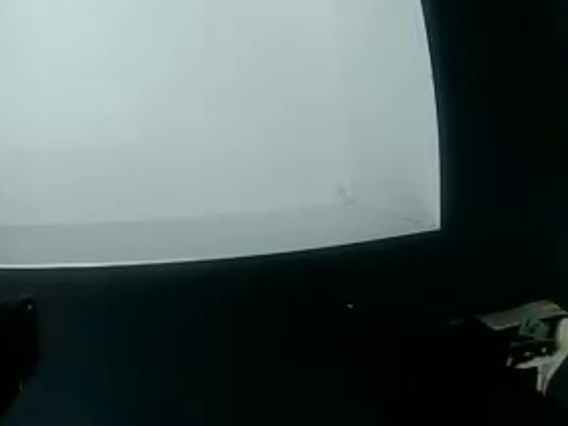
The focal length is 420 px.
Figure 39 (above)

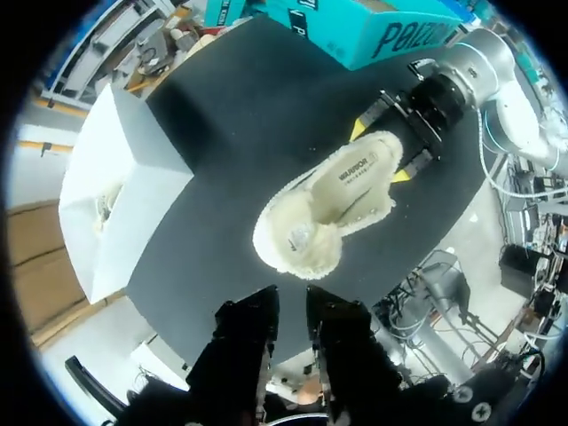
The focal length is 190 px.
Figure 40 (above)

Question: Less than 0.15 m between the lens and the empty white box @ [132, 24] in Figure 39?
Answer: No

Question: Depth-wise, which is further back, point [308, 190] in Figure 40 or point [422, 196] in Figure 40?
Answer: point [422, 196] in Figure 40

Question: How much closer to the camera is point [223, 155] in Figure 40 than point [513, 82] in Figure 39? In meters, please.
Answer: 0.112

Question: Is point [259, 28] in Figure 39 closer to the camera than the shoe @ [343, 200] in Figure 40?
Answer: No

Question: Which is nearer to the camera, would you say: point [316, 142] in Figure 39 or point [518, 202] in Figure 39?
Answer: point [316, 142] in Figure 39

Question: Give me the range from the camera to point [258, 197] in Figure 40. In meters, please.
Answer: 0.291

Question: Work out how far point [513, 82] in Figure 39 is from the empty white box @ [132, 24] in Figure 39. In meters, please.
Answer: 0.394

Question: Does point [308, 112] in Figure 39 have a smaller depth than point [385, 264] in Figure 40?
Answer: No

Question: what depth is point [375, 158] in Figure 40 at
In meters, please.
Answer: 0.252

